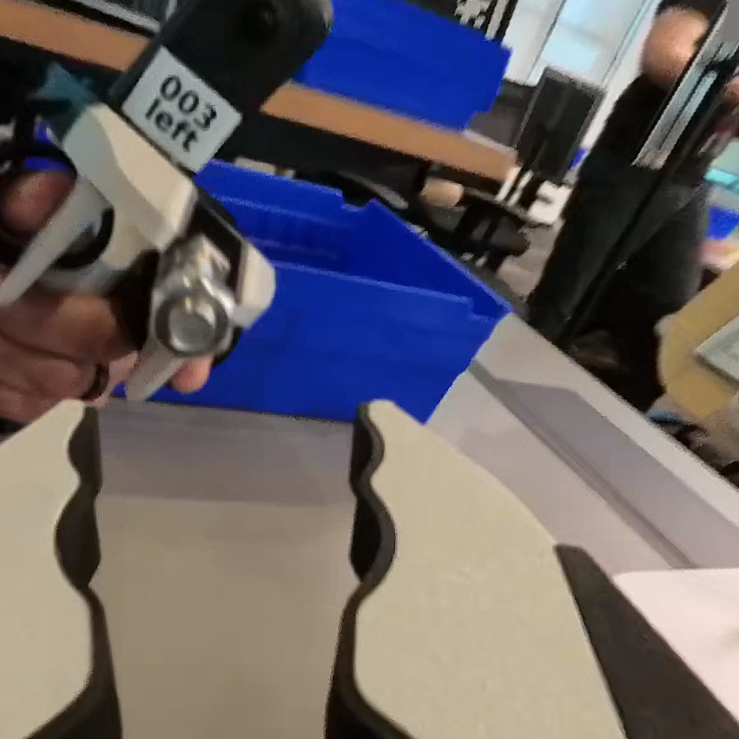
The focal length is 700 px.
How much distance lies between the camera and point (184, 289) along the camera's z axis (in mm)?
148

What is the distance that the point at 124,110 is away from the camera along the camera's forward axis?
276 mm

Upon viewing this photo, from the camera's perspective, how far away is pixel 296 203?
0.599m

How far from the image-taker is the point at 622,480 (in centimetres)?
57.5

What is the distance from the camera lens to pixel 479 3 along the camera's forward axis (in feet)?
6.666

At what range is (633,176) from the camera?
1.731 meters

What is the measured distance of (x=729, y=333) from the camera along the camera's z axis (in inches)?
15.49

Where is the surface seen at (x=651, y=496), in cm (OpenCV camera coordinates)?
(20.3, 10.0, 57.2)

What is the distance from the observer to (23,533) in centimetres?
8.3

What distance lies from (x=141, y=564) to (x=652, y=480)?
0.443 meters

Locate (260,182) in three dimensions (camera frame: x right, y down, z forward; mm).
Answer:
(-93, -146, 576)

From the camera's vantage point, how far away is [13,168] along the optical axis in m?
0.197

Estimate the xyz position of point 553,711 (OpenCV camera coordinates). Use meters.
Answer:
(0.018, 0.035, 0.071)
